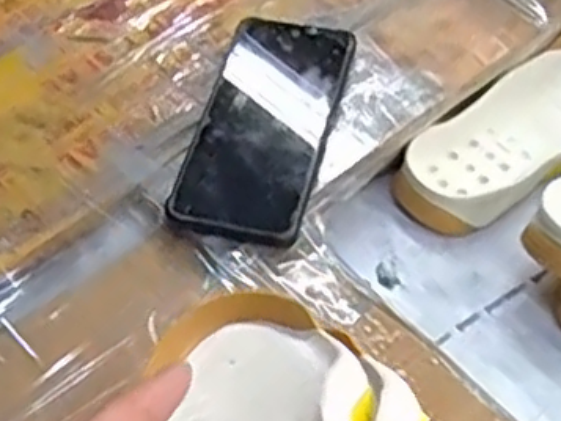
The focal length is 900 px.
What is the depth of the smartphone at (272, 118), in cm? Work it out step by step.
Edge pixels: (298, 23), (224, 239)
Physical size across the line of sight ≈ 13.9 cm
Size in pixels = √((298 - 224)² + (239 - 23)²) = 228 px
Depth = focal length × physical size / size in pixels = 900 × 13.9 / 228 = 54.9 cm
